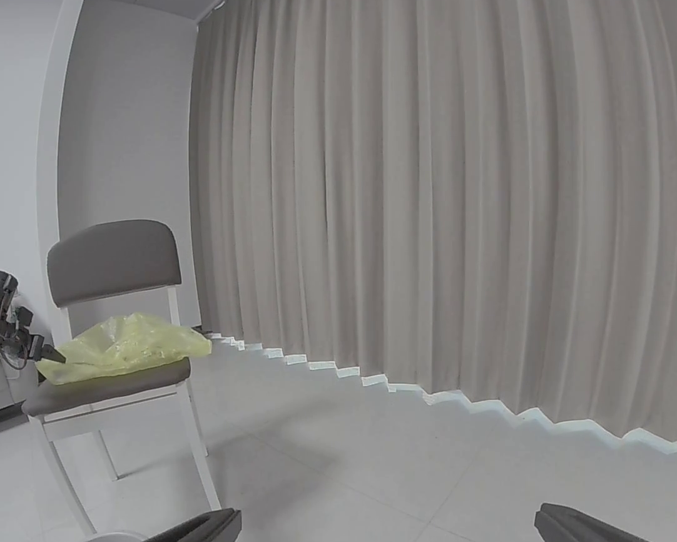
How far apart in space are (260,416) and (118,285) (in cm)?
77.1

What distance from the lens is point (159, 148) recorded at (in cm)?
258.6

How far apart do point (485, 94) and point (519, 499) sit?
138.7 cm

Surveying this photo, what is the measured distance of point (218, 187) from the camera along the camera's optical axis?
2.45 metres

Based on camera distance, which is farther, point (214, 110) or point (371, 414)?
point (214, 110)

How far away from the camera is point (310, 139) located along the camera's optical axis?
5.944 ft

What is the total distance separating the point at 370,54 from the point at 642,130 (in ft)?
4.04

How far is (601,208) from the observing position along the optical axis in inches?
34.56

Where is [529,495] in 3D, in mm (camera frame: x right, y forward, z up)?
(522, 648, -596)

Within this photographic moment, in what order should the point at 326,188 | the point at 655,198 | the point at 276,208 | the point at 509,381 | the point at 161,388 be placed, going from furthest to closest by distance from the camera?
the point at 276,208, the point at 326,188, the point at 509,381, the point at 655,198, the point at 161,388

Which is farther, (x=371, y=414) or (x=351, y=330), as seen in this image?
(x=351, y=330)

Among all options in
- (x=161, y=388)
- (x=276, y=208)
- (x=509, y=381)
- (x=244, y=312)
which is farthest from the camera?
(x=244, y=312)

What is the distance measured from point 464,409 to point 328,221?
112.7 centimetres

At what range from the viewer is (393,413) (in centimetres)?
123.5

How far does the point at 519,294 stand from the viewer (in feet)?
3.51

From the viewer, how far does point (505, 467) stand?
79.0 centimetres

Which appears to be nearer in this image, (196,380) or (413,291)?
(413,291)

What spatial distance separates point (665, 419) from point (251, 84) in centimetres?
287.6

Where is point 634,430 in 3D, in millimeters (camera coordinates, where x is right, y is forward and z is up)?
(1097, 797, -534)

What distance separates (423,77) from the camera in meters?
1.32

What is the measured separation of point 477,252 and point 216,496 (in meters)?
1.19

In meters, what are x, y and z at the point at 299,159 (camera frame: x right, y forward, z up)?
(-0.223, 1.844, 0.622)

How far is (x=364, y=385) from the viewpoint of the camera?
1549 mm
